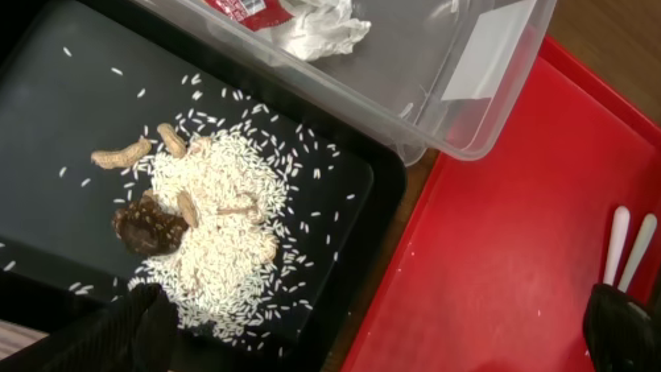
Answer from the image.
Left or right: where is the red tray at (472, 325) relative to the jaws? Right!
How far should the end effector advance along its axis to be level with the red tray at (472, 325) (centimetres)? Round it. That'd be 21 centimetres.
